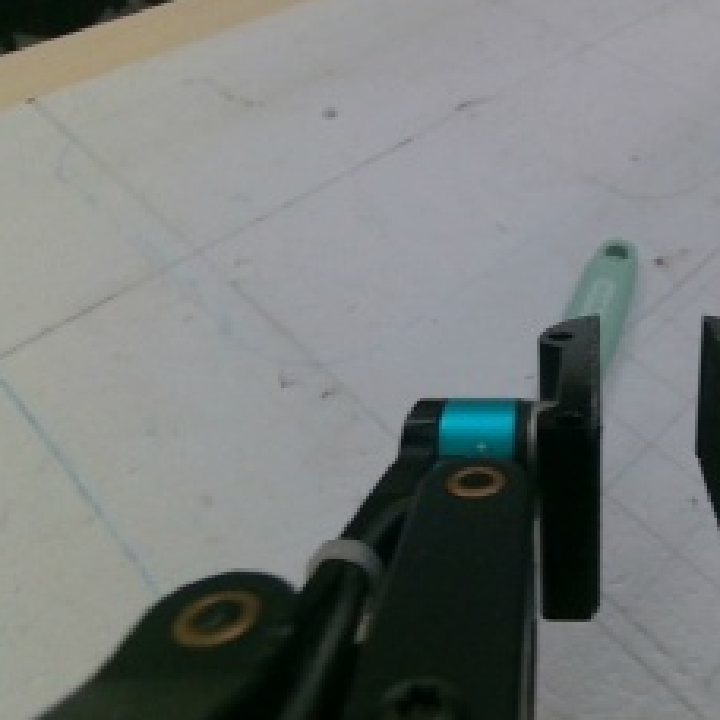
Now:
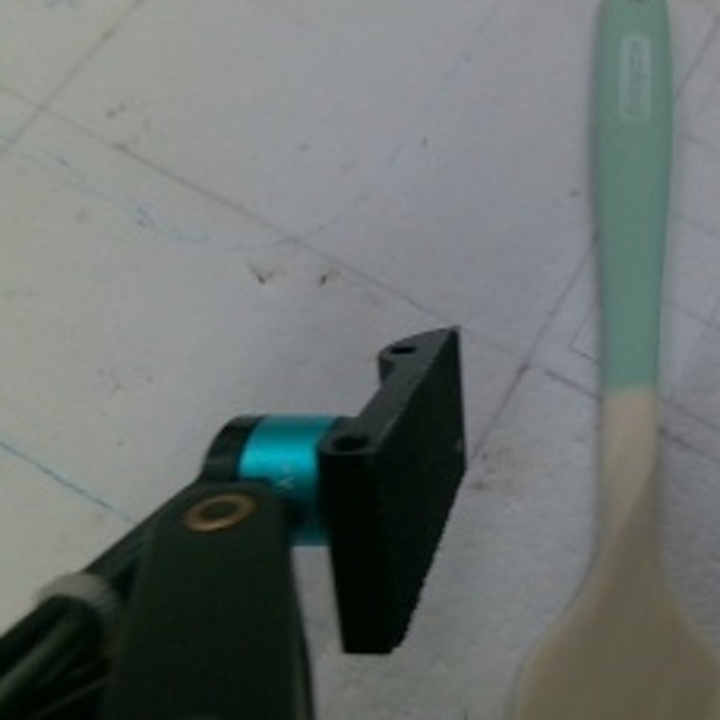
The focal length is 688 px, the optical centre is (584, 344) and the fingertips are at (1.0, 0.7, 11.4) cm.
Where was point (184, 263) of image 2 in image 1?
[237, 362]
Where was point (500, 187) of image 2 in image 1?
[476, 361]
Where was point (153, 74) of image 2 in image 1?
[276, 246]
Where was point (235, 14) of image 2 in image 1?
[344, 222]
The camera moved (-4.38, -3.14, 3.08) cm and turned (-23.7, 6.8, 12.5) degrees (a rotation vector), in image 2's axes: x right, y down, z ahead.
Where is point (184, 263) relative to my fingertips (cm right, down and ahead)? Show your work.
Same point in image 1: (237, 362)
Lens distortion: small
Without the rotation = (237, 362) rotated by (23.7, -6.8, -12.5) degrees = (84, 154)
Disparity in y = 154 - 263 = -109 px
Pixels from centre = 154 - 344 = -190 px
Depth = (focal length · move down - pixels from centre · move ahead) / disparity = (688 · (-3.14) - (-190) · 3.08) / (-109) = (-2160.32 - (-585.2)) / (-109) = -1575.12 / (-109) = 14.5 cm
Right of the camera = (x - centre x) · depth / focal length = (184 - 584) · 14.5 / 688 = -8.4 cm
Down from the camera = (y - centre y) · depth / focal length = (263 - 344) · 14.5 / 688 = -1.7 cm
Offset = (right, down, depth) - fingertips = (-8.4, -1.7, 14.5) - (1.0, 0.7, 11.4) = (-9.4, -2.4, 3.1) cm
Between the fingers? no
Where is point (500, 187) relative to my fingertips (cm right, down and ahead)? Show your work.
Same point in image 1: (476, 361)
Lens distortion: small
Without the rotation = (476, 361) rotated by (23.7, -6.8, -12.5) degrees = (352, 97)
Disparity in x = 352 - 500 = -148 px
Pixels from centre = 352 - 584 = -232 px
Depth = (focal length · move right - pixels from centre · move ahead) / disparity = (688 · (-4.38) - (-232) · 3.08) / (-148) = (-3013.44 - (-714.56)) / (-148) = -2298.88 / (-148) = 15.5 cm
Right of the camera = (x - centre x) · depth / focal length = (500 - 584) · 15.5 / 688 = -1.9 cm
Down from the camera = (y - centre y) · depth / focal length = (187 - 344) · 15.5 / 688 = -3.5 cm
Offset = (right, down, depth) - fingertips = (-1.9, -3.5, 15.5) - (1.0, 0.7, 11.4) = (-2.9, -4.2, 4.1) cm
Between the fingers? no
